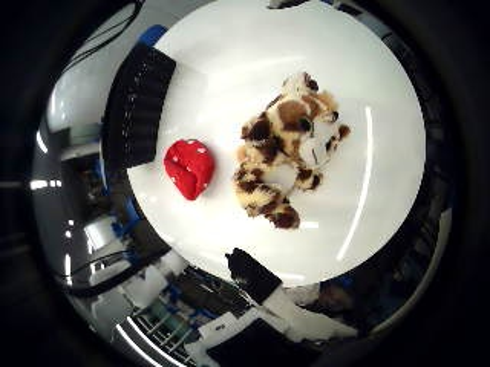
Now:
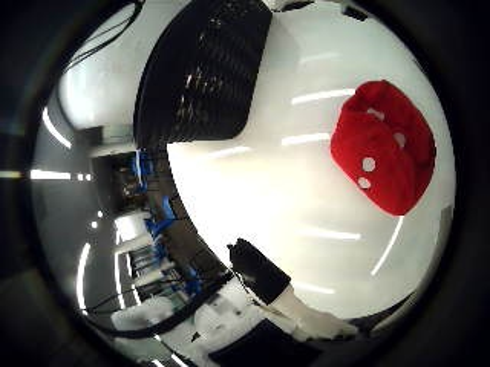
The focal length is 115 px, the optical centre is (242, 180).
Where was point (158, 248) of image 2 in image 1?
[129, 253]
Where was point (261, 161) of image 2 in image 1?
[161, 174]
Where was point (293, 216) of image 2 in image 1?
[174, 200]
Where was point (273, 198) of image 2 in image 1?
[167, 192]
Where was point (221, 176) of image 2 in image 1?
[150, 181]
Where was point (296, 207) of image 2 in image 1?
[174, 196]
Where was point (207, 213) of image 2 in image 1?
[148, 204]
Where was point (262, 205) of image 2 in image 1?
[165, 196]
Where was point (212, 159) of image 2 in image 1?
[146, 171]
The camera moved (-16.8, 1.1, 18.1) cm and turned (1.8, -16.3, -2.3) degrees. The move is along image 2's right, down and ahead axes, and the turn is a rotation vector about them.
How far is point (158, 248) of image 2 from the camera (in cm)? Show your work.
Match in image 1: (129, 253)
Lens distortion: too large to triangulate
Depth by eye ~ 441.9 cm
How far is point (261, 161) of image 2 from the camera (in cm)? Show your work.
Match in image 1: (161, 174)
Lens distortion: too large to triangulate
Depth by eye ~ 16.1 cm
